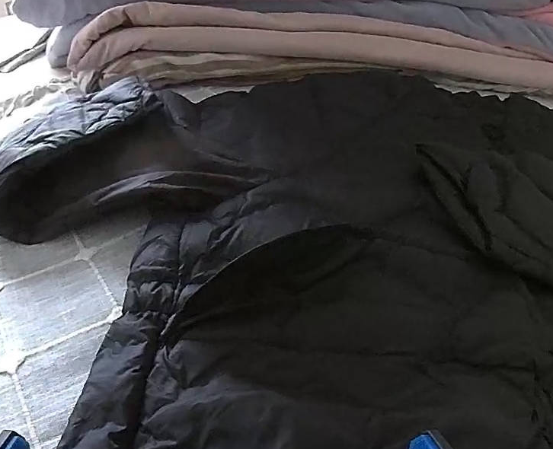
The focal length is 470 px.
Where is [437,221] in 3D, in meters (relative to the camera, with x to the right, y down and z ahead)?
(0.113, -0.005, 0.317)

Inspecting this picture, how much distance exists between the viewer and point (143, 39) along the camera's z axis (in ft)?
1.680

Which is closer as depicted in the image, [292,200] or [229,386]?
[229,386]

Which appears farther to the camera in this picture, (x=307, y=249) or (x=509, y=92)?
(x=509, y=92)

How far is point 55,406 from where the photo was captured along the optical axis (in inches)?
8.46

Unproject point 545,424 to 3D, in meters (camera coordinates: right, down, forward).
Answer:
(0.147, 0.097, 0.204)

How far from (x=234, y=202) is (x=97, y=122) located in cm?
13.3

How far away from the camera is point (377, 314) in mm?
241

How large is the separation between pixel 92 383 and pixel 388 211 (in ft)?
0.712

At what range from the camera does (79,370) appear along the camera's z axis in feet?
0.772

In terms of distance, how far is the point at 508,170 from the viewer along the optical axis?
0.395 meters

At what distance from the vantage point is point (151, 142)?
35.8 centimetres

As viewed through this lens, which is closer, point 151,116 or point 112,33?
point 151,116

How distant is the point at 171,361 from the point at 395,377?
0.369ft

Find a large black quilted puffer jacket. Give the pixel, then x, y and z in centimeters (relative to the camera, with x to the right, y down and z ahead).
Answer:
(373, 379), at (4.9, 7.4, 21.7)

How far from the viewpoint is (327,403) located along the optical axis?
8.07 inches

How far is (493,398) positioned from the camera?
211mm

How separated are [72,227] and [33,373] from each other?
13.6cm
